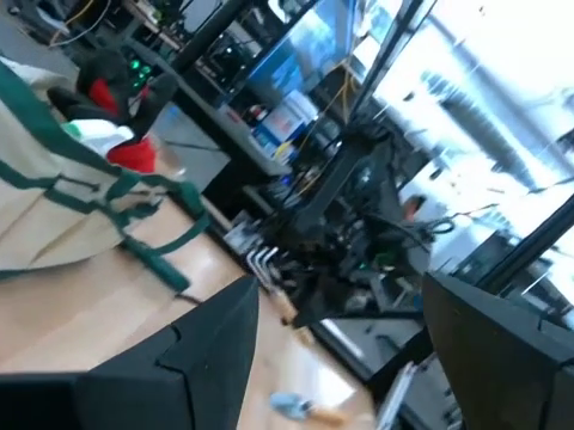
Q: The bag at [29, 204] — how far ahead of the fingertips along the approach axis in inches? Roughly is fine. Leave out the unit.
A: 7
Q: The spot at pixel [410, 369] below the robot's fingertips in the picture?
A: yes
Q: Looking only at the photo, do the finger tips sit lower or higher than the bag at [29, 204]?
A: lower
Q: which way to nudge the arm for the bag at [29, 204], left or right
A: left
